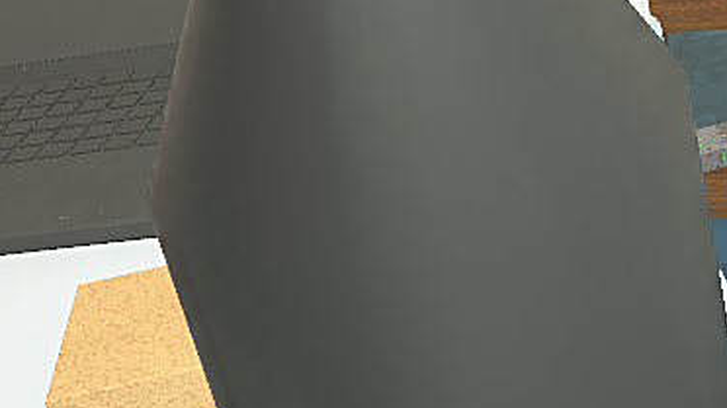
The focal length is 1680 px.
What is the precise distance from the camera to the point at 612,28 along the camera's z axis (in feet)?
0.812

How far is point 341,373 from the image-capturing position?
24.3cm

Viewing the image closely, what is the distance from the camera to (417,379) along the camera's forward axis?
24.0 cm

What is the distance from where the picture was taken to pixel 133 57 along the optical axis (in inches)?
40.21

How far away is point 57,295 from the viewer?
793mm

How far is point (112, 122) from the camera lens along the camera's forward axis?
943mm

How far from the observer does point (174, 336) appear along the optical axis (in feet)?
2.231

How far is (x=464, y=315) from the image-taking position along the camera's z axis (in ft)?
0.771
